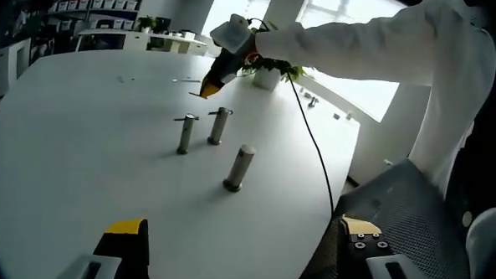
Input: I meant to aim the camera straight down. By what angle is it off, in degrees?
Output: Roughly 63 deg
